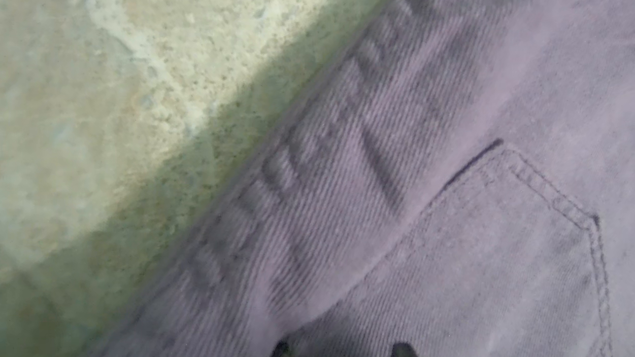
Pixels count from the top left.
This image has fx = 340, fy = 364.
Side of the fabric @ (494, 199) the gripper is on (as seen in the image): left
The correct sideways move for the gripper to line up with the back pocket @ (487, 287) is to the right.
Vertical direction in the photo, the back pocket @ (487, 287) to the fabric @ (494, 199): up.
